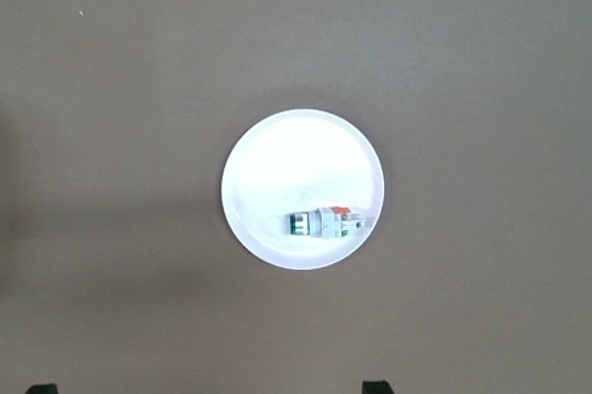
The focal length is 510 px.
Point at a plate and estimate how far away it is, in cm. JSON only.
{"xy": [302, 160], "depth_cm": 58.9}
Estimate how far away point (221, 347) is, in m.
0.64
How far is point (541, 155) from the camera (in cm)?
58.4
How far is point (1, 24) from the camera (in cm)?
58.0
